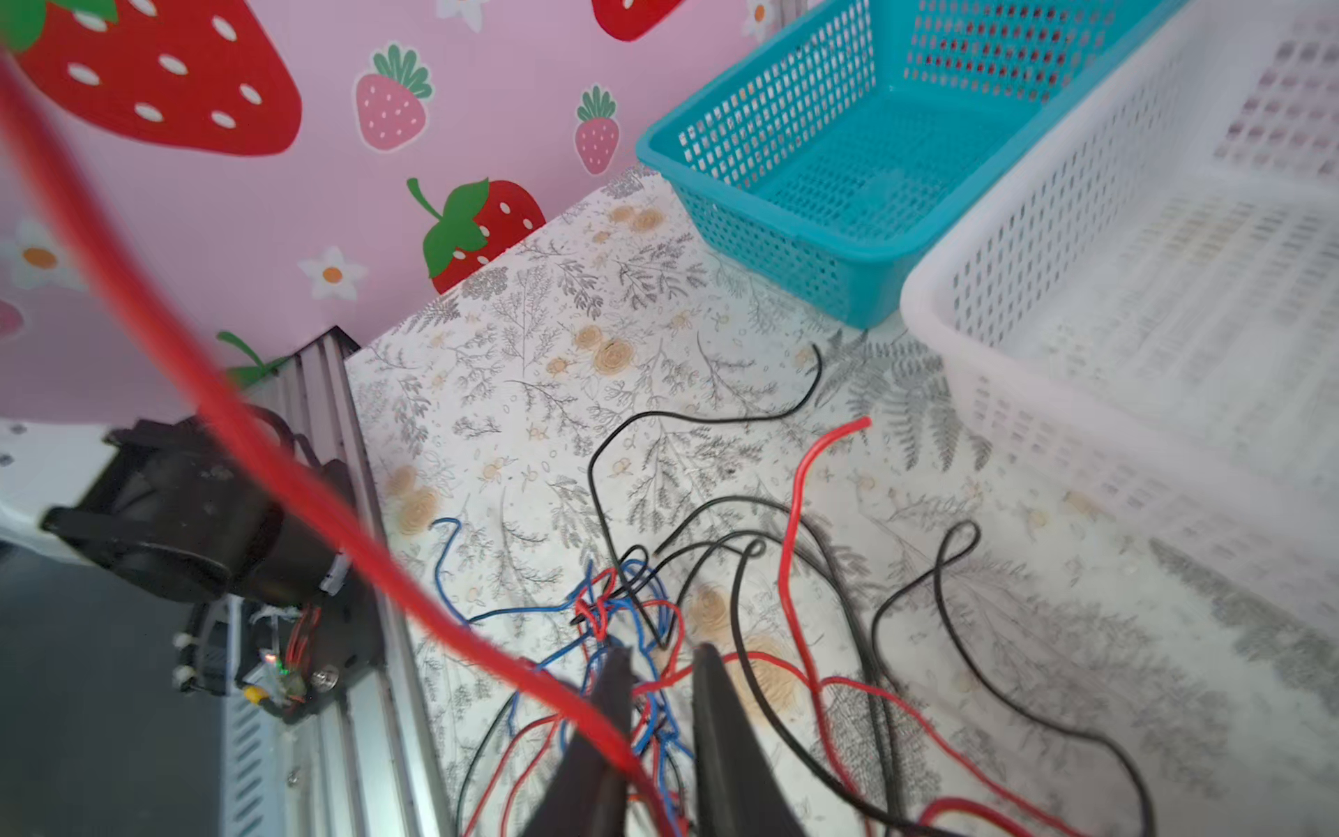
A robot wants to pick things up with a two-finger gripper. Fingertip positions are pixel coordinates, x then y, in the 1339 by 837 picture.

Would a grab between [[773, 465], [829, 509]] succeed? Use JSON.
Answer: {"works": true}

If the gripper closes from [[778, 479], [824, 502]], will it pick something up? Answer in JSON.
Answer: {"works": true}

